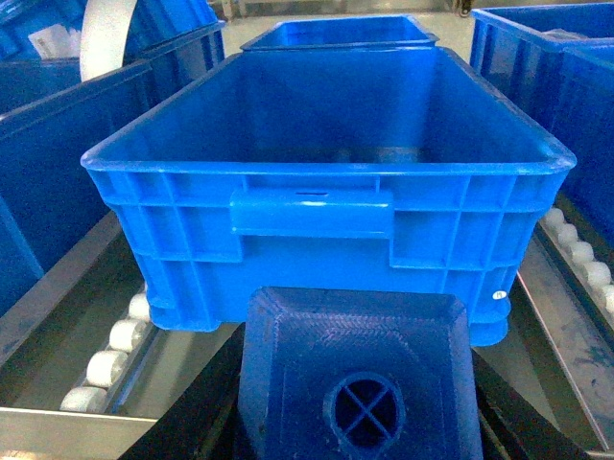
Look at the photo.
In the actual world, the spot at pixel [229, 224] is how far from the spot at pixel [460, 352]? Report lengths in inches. 8.8 in
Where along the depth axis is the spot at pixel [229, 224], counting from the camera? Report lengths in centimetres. 27.3 cm
